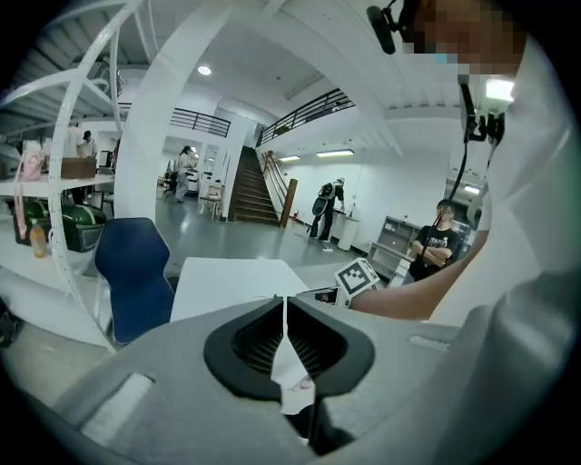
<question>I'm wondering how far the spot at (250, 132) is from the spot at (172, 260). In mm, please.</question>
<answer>7460 mm</answer>
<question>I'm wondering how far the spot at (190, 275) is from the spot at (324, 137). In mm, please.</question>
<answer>3851 mm</answer>
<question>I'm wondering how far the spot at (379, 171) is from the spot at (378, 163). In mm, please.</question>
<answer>239 mm</answer>
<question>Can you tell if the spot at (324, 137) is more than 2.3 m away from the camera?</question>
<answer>Yes</answer>
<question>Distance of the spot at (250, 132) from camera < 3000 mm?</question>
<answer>No</answer>
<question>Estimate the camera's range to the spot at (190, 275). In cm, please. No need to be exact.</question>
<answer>56 cm</answer>
